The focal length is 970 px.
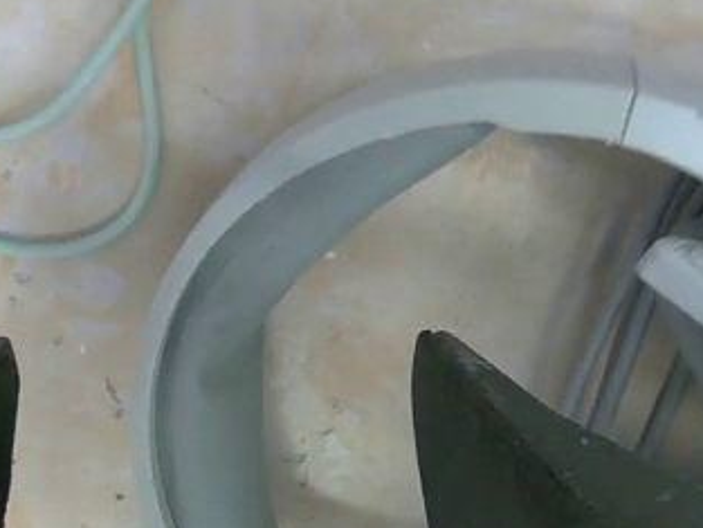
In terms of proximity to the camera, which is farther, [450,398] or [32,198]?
[32,198]

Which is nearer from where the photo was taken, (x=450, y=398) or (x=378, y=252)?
(x=450, y=398)

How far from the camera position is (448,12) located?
0.767 ft

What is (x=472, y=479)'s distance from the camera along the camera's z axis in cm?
11.8

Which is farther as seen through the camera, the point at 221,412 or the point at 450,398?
the point at 221,412

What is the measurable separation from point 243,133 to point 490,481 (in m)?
0.149

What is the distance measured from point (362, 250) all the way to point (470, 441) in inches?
5.34

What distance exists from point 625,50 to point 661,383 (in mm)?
85

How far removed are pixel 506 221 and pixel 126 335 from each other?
0.338 ft

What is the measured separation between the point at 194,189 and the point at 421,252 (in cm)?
6.0

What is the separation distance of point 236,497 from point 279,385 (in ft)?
0.109

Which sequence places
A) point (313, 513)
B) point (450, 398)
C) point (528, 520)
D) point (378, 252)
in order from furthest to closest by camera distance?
point (313, 513)
point (378, 252)
point (450, 398)
point (528, 520)

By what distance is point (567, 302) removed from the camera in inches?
10.04

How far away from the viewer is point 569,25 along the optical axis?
23.5 centimetres

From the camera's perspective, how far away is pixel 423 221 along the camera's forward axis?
0.248m

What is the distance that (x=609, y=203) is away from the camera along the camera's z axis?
0.812ft

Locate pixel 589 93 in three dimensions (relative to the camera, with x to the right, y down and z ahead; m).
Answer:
(0.041, -0.030, 0.175)

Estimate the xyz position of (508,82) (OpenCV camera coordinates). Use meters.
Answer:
(0.027, -0.033, 0.178)

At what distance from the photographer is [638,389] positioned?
0.262 m

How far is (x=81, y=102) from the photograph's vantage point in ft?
0.782

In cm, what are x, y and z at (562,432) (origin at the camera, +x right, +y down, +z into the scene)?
(2.2, 1.8, 10.6)

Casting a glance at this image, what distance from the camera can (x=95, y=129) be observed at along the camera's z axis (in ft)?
0.788

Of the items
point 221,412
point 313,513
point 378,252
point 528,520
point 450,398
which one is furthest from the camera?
point 313,513
